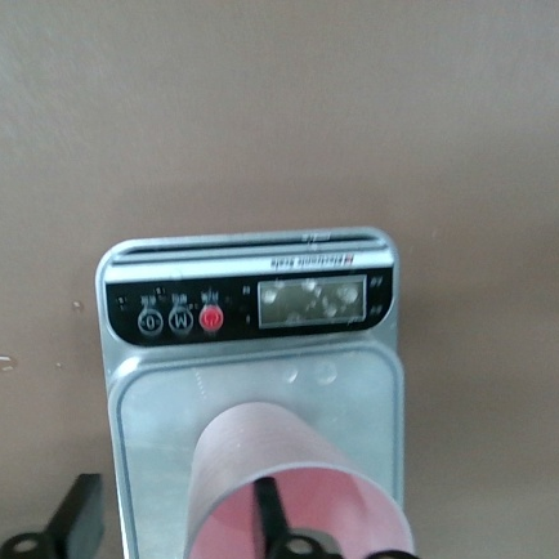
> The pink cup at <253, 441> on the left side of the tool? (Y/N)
N
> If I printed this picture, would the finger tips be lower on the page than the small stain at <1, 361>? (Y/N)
Y.
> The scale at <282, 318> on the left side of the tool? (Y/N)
N
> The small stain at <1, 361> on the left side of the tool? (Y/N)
Y
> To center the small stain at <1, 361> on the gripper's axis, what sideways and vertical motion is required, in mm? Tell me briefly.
The gripper should go 96 mm left and 30 mm up.
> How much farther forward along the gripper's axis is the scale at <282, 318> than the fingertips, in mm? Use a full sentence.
To be level with the scale at <282, 318>, the gripper must still advance 87 mm.
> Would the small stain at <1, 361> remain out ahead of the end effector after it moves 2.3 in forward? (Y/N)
Y
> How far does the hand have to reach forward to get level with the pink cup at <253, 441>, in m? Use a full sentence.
Measured along the approach axis, the fingertips are short of the pink cup at <253, 441> by 0.024 m.
